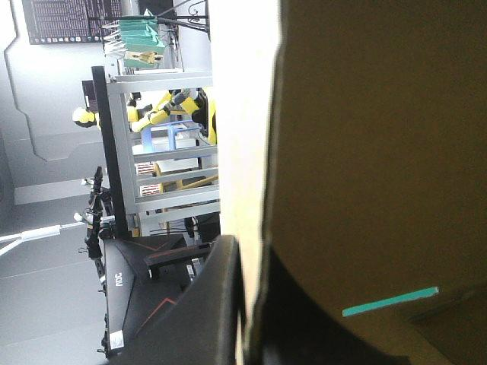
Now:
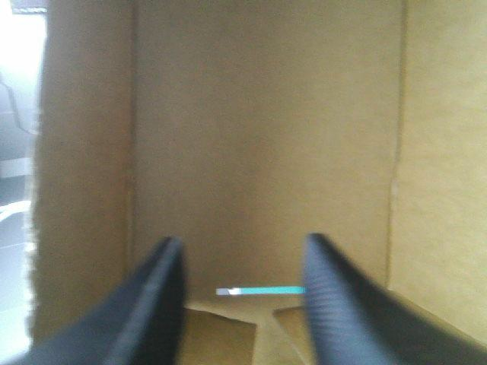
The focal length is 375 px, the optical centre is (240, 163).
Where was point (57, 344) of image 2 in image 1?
on the gripper
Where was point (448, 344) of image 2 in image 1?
on the gripper
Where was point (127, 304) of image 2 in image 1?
on the gripper
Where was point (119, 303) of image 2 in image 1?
on the gripper
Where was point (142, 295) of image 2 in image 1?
on the gripper
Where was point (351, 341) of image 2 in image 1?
on the gripper
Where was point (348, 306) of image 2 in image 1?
on the gripper
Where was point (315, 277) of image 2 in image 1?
on the gripper
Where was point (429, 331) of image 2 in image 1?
on the gripper
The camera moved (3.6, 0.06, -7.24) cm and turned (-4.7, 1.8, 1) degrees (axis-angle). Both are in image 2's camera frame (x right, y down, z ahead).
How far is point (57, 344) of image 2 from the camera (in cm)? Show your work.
Same point in image 1: it moves with the camera, so can't triangulate
Depth by eye: about 6.4 cm
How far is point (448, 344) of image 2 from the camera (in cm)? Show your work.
Same point in image 1: it moves with the camera, so can't triangulate
Depth by eye: about 6.3 cm
